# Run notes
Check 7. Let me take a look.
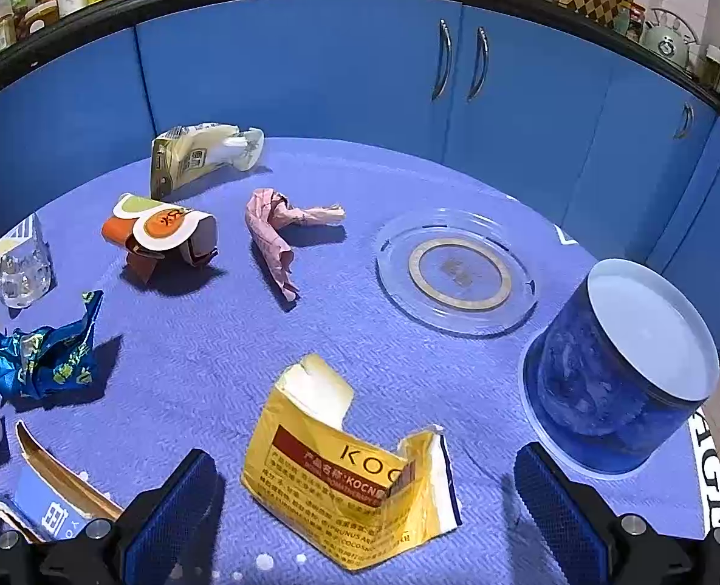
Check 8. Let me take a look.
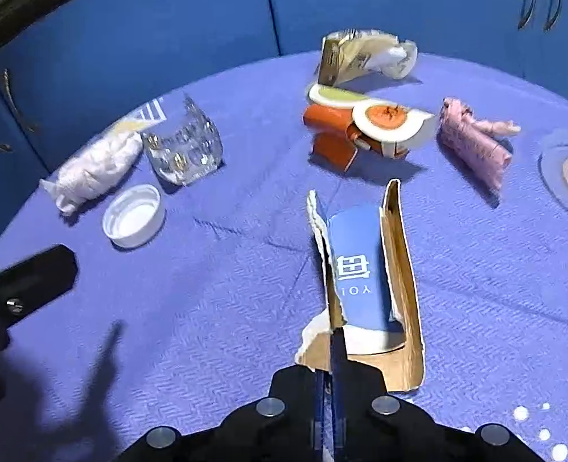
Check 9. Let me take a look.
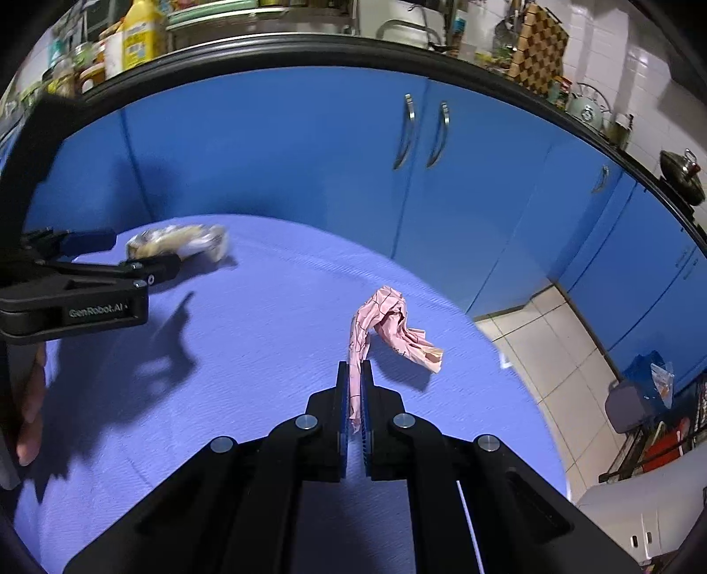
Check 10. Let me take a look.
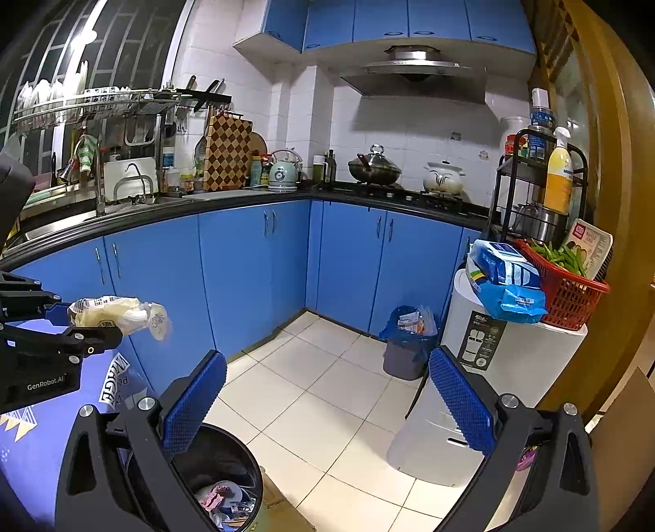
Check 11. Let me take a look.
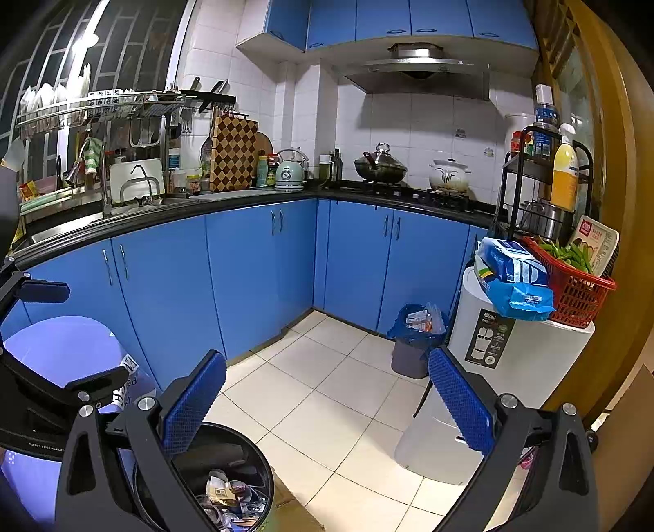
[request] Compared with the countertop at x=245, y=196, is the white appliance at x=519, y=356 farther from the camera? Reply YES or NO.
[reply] NO.
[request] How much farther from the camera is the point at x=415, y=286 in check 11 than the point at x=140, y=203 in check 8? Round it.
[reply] 1.00 m.
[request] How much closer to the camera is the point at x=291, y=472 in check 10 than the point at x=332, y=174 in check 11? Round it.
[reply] 1.03 m.
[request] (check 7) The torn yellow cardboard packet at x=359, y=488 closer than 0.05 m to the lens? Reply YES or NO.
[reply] NO.
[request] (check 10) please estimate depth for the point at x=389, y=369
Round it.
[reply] 1.17 m.
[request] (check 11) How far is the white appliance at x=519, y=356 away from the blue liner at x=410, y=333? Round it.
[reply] 0.66 m.
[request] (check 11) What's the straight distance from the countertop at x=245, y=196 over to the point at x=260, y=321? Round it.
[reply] 0.62 m.
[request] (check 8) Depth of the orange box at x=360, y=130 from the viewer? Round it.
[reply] 0.17 m.
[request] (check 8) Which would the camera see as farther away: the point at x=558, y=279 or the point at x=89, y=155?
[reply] The point at x=89, y=155.
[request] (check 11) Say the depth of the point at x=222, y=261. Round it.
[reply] 0.94 m.
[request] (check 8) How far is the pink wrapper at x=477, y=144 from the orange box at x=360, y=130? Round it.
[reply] 0.06 m.
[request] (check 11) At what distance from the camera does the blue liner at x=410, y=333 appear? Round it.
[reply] 1.03 m.
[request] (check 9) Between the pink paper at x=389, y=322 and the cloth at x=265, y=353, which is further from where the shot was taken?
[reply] The cloth.
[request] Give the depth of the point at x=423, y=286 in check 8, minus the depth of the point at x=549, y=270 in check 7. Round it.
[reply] -0.06 m.
